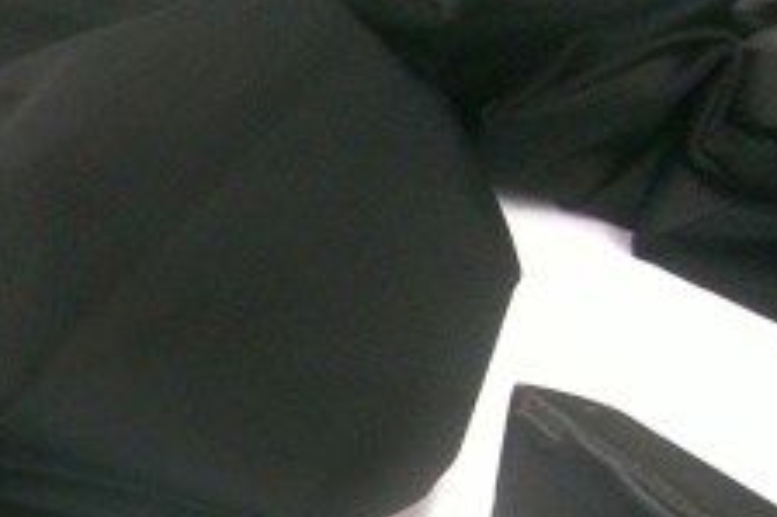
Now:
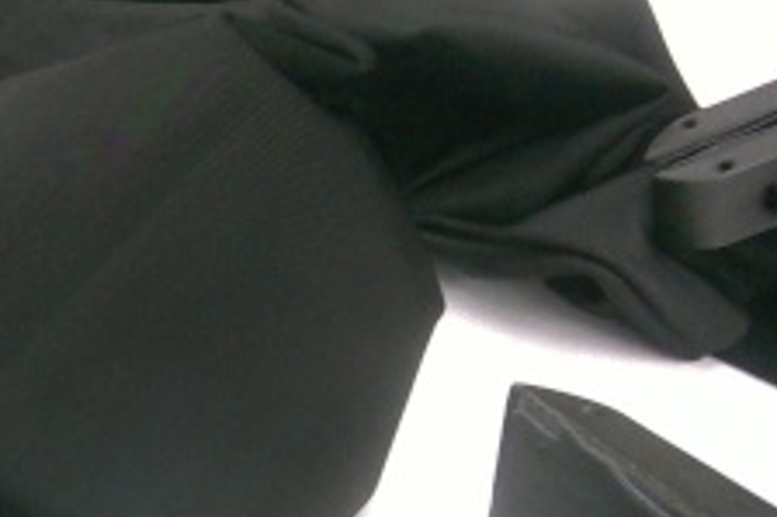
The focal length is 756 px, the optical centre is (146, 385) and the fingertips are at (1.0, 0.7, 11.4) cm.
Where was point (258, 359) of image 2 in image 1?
[342, 314]
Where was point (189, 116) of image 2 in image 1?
[273, 65]
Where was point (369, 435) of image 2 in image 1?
[452, 396]
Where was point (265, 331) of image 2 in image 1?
[349, 286]
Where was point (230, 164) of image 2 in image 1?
[315, 114]
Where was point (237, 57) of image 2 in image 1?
[320, 7]
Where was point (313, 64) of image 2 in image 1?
[397, 12]
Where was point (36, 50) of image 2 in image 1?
[103, 8]
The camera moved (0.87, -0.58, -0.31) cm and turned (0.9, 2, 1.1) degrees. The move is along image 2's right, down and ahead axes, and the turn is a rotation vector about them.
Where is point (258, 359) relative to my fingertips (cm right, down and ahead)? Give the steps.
In image 1: (342, 314)
Lens distortion: small
Without the rotation = (342, 314) rotated by (-0.9, -2, -1.1) degrees = (313, 323)
Parallax in x = 313 - 258 = 55 px
Pixels from centre = 313 - 146 = 167 px
Depth = (focal length * move right - pixels from centre * move ahead) / parallax = (756 * 0.87 - 167 * (-0.31)) / 55 = (657.72 - (-51.77)) / 55 = 709.49 / 55 = 12.9 cm
Right of the camera = (x - centre x) * depth / focal length = (258 - 146) * 12.9 / 756 = 1.9 cm
Down from the camera = (y - centre y) * depth / focal length = (359 - 385) * 12.9 / 756 = -0.4 cm
From the fingertips = (right, down, depth) - fingertips = (1.9, -0.4, 12.9) - (1.0, 0.7, 11.4) = (0.9, -1.1, 1.5) cm
Would the fingertips close on that exact spot? no
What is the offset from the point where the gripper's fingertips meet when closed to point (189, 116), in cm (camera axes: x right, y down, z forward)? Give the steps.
In image 1: (273, 65)
Lens distortion: small
Without the rotation = (273, 65) rotated by (-0.9, -2, -1.1) degrees = (239, 78)
Parallax in x = 239 - 189 = 50 px
Pixels from centre = 239 - 146 = 93 px
Depth = (focal length * move right - pixels from centre * move ahead) / parallax = (756 * 0.87 - 93 * (-0.31)) / 50 = (657.72 - (-28.83)) / 50 = 686.55 / 50 = 13.7 cm
Right of the camera = (x - centre x) * depth / focal length = (189 - 146) * 13.7 / 756 = 0.8 cm
Down from the camera = (y - centre y) * depth / focal length = (116 - 385) * 13.7 / 756 = -4.9 cm
From the fingertips = (right, down, depth) - fingertips = (0.8, -4.9, 13.7) - (1.0, 0.7, 11.4) = (-0.2, -5.6, 2.3) cm
Would the fingertips close on that exact spot? no
